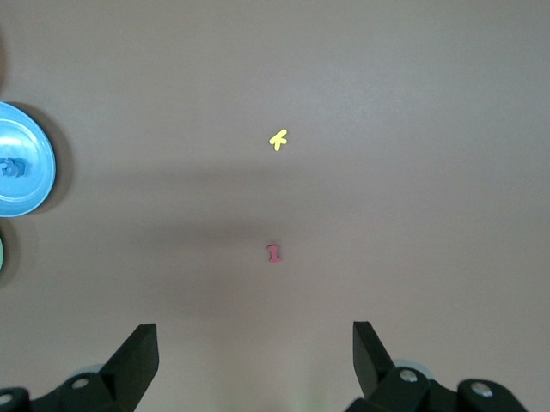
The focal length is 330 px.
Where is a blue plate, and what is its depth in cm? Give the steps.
Position in the image: (27, 160)
Edges: (27, 116), (27, 212)
Size in pixels = 212 - 116 = 96 px
True size ≈ 16.6 cm
Depth = focal length · true size / size in pixels = 330 · 16.6 / 96 = 57.1 cm
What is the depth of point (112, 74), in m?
0.547
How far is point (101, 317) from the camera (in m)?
0.649
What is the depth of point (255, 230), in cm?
59.6
